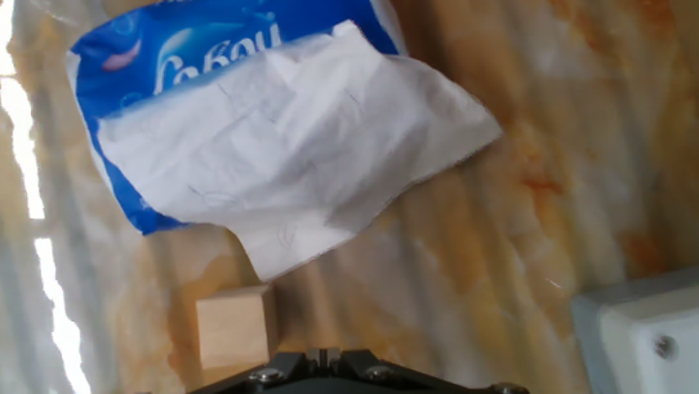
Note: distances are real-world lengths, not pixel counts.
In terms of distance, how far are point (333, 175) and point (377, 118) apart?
32 mm

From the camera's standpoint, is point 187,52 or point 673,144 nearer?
point 187,52

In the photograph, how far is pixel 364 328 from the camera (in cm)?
28.7

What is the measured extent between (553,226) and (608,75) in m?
0.08

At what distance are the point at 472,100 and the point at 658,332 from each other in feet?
0.38

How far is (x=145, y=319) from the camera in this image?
0.29m

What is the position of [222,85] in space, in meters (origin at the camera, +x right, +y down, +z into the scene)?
(-0.052, -0.045, 0.235)

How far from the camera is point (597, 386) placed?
10.63 inches

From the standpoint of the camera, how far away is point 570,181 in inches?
11.22

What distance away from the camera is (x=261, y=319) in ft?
0.84

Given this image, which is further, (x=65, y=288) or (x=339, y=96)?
(x=65, y=288)

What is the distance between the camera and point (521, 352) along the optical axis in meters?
0.28

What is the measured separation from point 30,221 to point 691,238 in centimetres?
32.6

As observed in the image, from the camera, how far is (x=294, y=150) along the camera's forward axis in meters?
0.24

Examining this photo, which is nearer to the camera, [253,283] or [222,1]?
[222,1]

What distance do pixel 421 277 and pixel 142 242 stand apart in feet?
0.46

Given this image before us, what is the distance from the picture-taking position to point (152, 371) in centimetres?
29.0

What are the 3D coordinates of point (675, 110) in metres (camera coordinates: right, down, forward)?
(0.156, -0.041, 0.285)

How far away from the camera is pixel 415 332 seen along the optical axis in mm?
286

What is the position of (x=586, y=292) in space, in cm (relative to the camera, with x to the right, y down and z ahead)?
(11.3, 4.5, 28.2)

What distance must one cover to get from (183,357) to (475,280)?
0.489 feet
